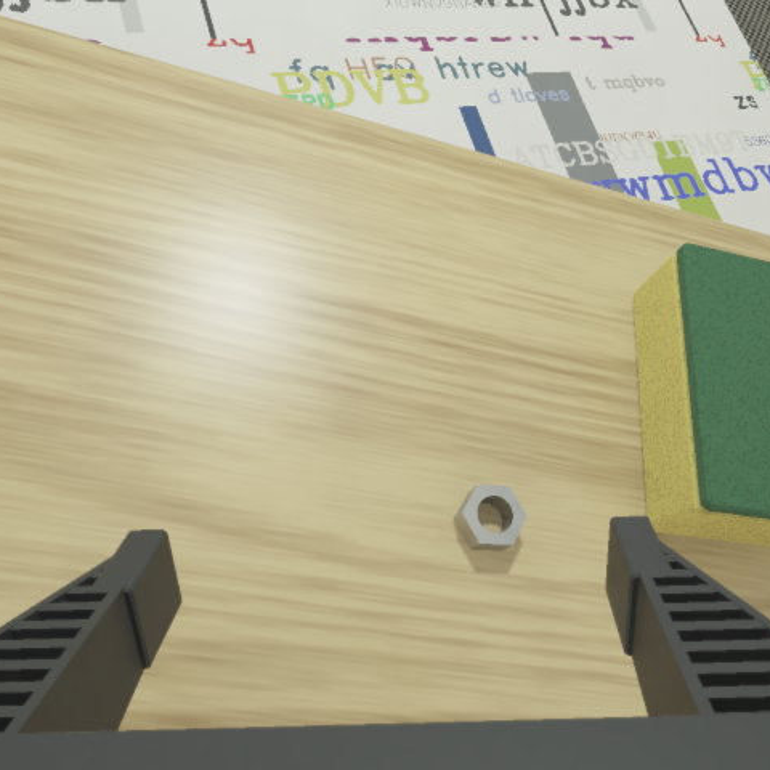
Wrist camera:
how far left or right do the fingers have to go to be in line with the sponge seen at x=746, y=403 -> Around 11 centimeters right.
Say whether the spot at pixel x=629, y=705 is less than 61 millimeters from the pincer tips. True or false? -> false
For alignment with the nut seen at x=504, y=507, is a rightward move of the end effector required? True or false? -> true
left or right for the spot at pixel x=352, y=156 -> Left.
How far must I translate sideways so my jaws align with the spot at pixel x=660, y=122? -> It's 11 centimeters right.
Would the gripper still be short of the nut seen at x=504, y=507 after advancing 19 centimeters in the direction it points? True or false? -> false
